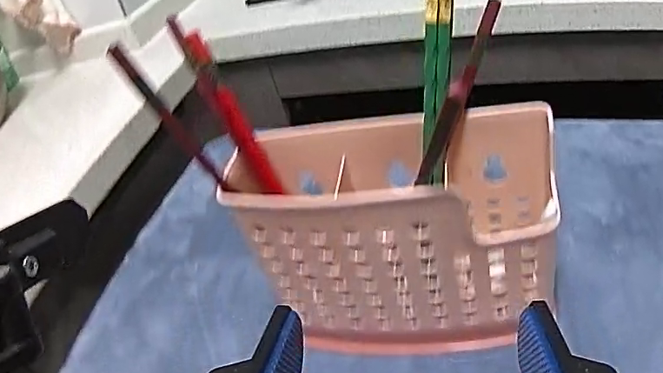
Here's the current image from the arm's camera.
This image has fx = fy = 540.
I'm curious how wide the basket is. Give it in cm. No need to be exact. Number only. 18
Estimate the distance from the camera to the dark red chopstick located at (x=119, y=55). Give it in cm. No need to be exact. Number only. 23
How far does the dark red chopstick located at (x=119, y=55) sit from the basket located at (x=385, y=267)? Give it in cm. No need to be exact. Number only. 18
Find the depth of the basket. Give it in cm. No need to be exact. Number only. 30
